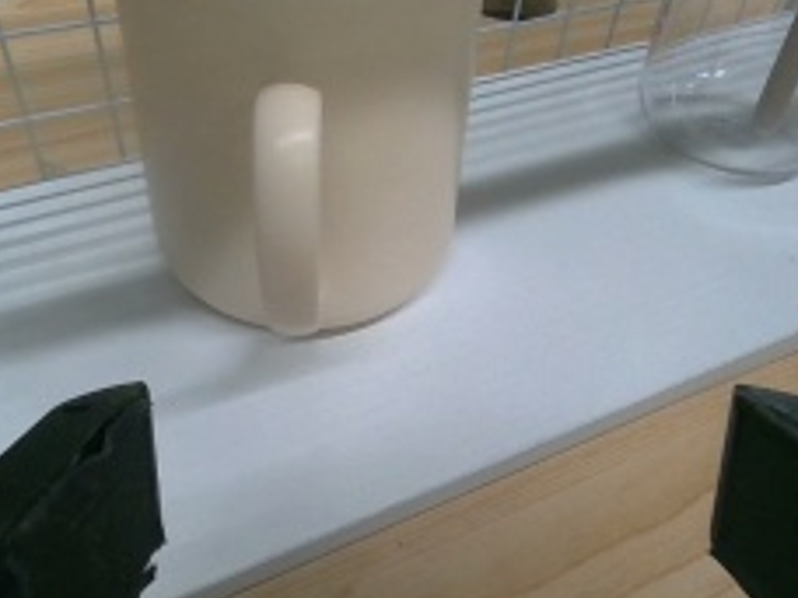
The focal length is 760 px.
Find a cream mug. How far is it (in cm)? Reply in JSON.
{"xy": [299, 131], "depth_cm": 13.1}
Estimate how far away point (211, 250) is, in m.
0.186
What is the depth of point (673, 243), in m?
0.237
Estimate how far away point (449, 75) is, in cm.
16.5
